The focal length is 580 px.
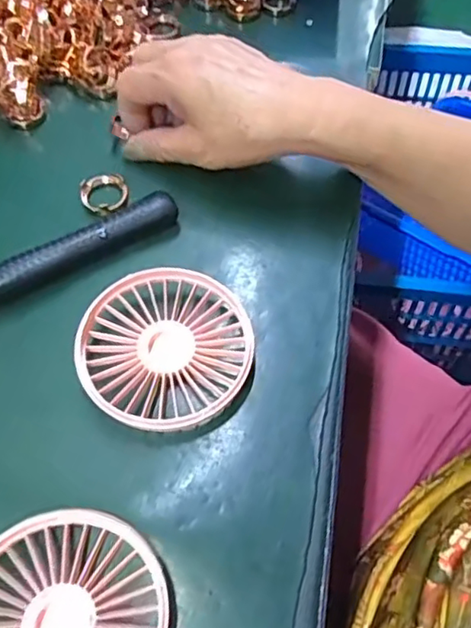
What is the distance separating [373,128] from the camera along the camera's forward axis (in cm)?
32.1

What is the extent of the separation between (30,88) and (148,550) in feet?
0.963

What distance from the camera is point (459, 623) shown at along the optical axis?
26.3cm

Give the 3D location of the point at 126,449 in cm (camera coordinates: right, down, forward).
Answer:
(-5.3, 6.8, 29.5)

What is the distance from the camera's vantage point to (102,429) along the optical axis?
0.300 meters

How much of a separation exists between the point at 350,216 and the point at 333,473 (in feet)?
0.528

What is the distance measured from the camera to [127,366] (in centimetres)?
30.4

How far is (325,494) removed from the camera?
0.280m

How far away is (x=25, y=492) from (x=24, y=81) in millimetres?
253

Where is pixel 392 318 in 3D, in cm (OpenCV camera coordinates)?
(23.6, 0.8, 84.9)

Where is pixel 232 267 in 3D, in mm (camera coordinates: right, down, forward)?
(0, -26, 343)

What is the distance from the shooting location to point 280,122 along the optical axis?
0.315 meters

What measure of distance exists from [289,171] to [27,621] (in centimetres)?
28.6

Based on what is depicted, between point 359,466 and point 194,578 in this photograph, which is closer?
point 194,578

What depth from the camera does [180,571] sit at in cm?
26.4

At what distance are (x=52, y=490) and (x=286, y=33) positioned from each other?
359mm

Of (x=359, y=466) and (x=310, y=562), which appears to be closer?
(x=310, y=562)

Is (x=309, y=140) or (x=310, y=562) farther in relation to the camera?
(x=309, y=140)

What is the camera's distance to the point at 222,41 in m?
0.334

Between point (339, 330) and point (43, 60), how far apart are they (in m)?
0.271

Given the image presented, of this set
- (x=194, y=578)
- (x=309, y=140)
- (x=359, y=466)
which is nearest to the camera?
(x=194, y=578)

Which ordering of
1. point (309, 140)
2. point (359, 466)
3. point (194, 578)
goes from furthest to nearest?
point (359, 466) > point (309, 140) > point (194, 578)

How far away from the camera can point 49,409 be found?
30.7 cm
